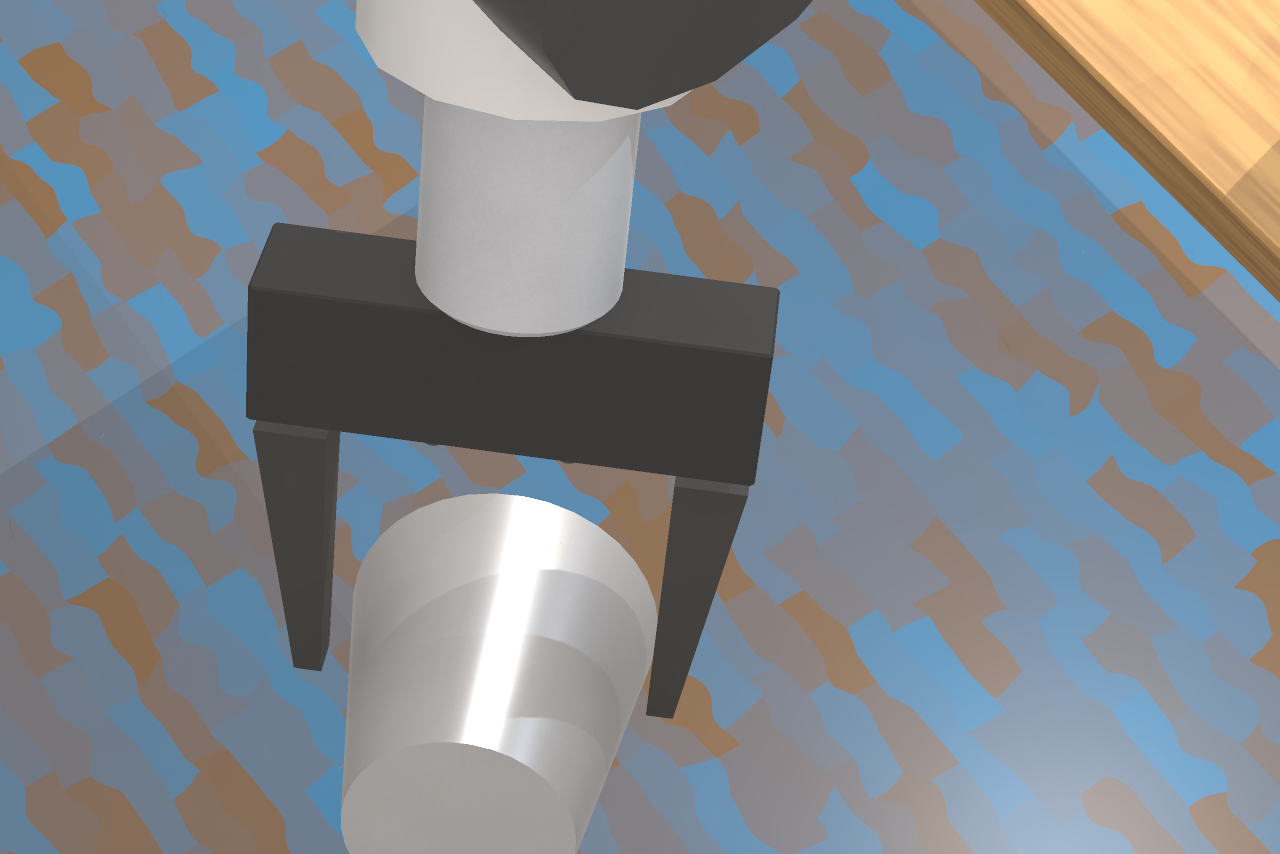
Compute the depth of the surface at 455,684 in camera coordinates. Reply in plain English. Answer: Looking through the camera, the surface at 455,684 is about 28.2 inches away.
Check whether the surface at 1026,163 lies at a greater depth than the cup near 489,678. Answer: Yes.
Compute the depth of the surface at 676,73 in camera coordinates. Reply in plain English. Answer: The camera sees the surface at 676,73 at a depth of 23.8 inches.
Check: the surface at 592,354 nearer than 20 inches to camera? Answer: No.
What's the depth to the surface at 414,375? Reply in plain English. Answer: The camera sees the surface at 414,375 at a depth of 26.6 inches.
what depth is the surface at 561,9 at
Reply in plain English. Answer: Along the camera's viewing axis, the surface at 561,9 is 21.9 inches out.
please estimate depth for the surface at 535,321
Reply in plain English. Answer: The camera sees the surface at 535,321 at a depth of 25.7 inches.
